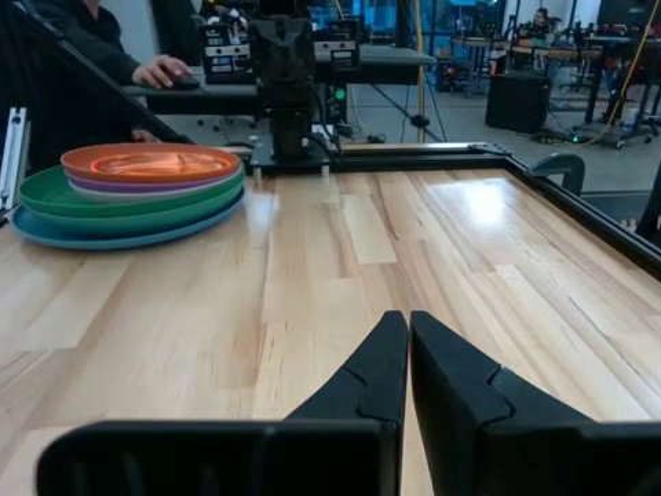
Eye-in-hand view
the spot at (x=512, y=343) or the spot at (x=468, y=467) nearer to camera The spot at (x=468, y=467).
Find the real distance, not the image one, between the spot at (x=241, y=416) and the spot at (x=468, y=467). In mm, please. It's about 254 mm.
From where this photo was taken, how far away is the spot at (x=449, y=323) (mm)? It's 372 mm away.
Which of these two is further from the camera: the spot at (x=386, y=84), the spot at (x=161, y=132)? That would be the spot at (x=386, y=84).
